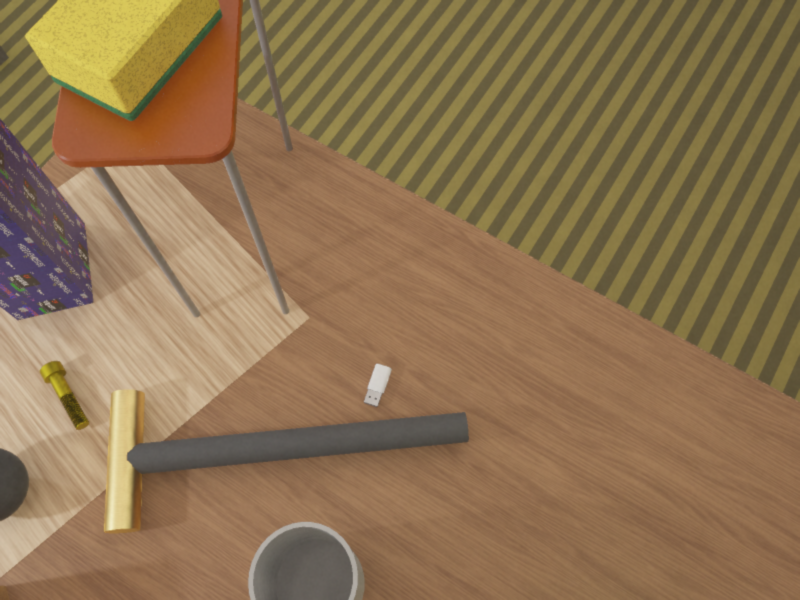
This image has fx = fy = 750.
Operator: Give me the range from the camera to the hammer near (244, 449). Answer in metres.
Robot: 0.599
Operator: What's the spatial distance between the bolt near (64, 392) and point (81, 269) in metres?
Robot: 0.109
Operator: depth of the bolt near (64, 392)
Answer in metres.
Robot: 0.627
